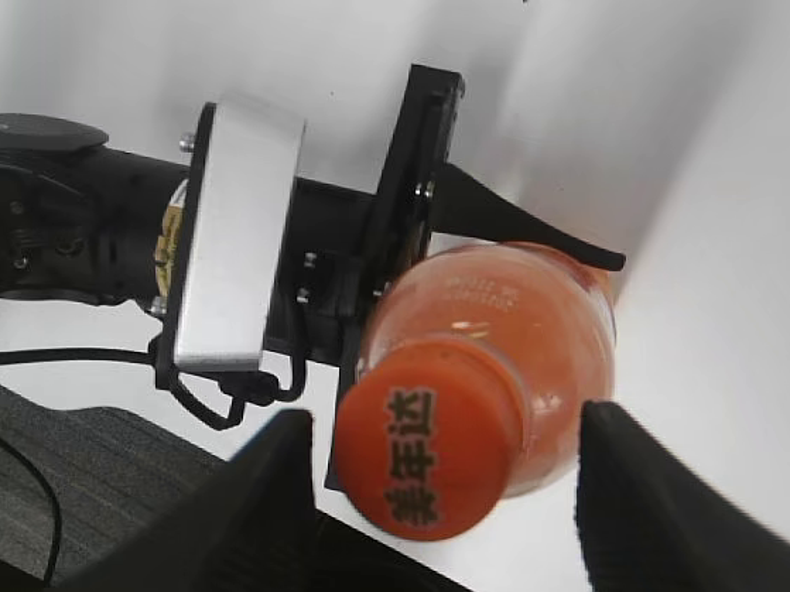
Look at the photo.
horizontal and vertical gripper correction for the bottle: Right: 0.007 meters, then up: 0.021 meters
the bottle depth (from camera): 0.114 meters
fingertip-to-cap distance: 0.020 meters
